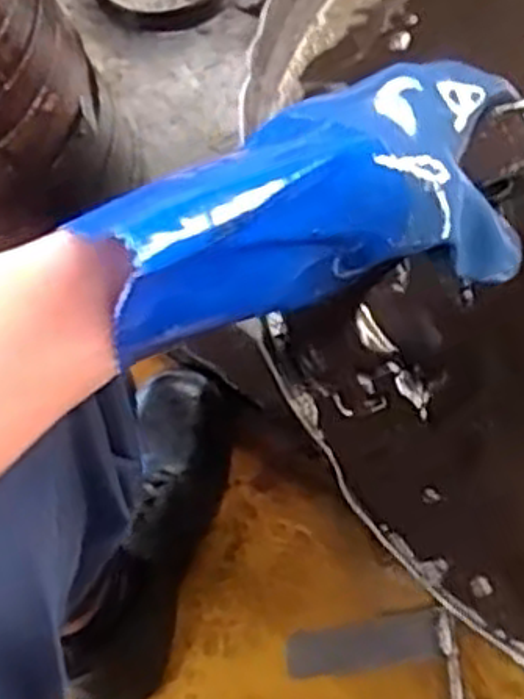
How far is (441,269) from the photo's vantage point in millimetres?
528

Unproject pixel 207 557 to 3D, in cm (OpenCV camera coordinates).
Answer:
(-4.3, 17.1, 85.1)

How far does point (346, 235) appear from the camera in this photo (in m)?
0.36

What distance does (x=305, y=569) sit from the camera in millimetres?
825

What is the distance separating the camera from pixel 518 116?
1.279 feet

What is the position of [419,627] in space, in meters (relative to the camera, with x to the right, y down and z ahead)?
(0.129, 0.219, 0.791)

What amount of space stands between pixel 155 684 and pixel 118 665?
0.06m

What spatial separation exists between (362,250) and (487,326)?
18.3 cm

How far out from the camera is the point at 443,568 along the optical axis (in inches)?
19.27

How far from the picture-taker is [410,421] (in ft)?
1.72

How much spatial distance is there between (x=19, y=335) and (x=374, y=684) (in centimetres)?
54.8

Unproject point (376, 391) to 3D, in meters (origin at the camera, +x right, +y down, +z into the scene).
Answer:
(0.064, 0.022, 0.528)

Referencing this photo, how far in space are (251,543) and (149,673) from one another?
0.404 ft

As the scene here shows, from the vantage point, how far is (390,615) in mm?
798

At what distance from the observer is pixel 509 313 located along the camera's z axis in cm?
52.3

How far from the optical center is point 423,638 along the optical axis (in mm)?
790

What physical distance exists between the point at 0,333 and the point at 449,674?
55.7 cm
